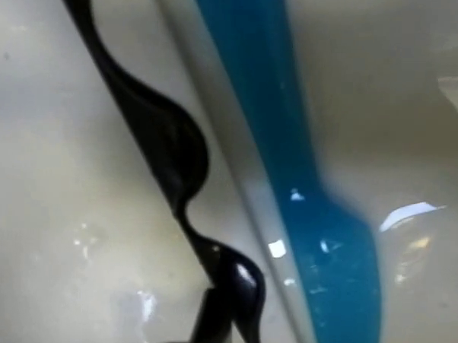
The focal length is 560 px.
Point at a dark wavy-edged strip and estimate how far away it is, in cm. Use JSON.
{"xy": [167, 134], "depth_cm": 13.9}
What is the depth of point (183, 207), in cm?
15.2
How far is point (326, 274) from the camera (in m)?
0.16
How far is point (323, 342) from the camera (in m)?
0.18
